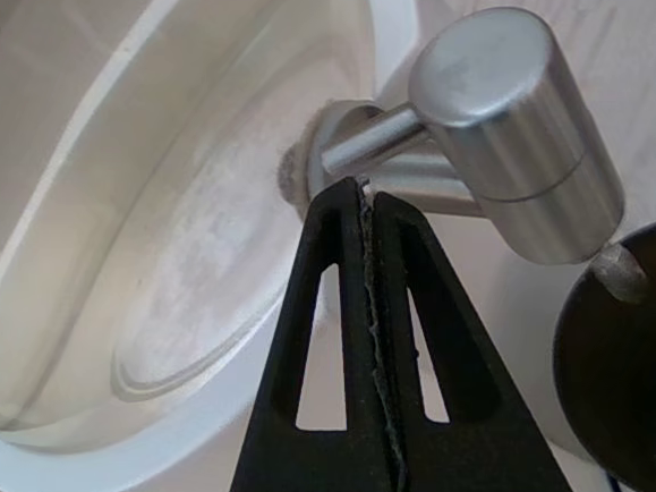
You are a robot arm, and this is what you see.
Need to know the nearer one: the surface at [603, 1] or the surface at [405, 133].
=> surface at [405, 133]
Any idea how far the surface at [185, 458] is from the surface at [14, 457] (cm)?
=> 6.1
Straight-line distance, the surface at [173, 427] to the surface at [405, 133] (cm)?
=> 8.8
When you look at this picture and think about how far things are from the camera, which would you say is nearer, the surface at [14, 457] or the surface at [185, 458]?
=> surface at [185, 458]
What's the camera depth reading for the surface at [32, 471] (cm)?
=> 18.5
